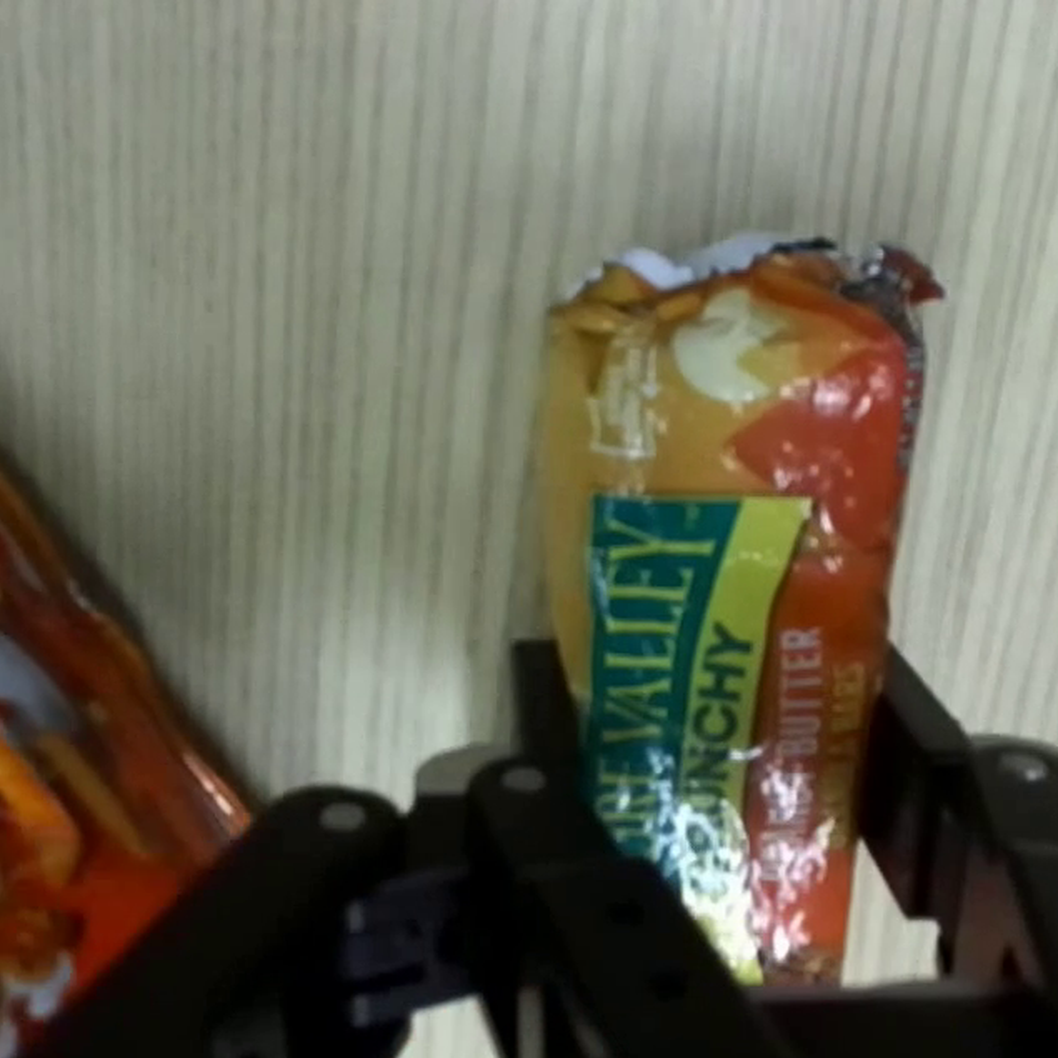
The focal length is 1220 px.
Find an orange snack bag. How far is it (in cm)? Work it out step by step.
Pixel: (732, 394)
Edges: (548, 576), (884, 624)
Apparent span = sqrt((884 - 548)^2 + (624 - 576)^2) = 339 px
Actual span ≈ 4.0 cm
Distance = focal length * actual span / apparent span = 1220 * 4.0 / 339 = 14.4 cm
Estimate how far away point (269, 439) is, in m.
0.167
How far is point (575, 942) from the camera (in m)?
0.095
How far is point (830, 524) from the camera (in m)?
0.139
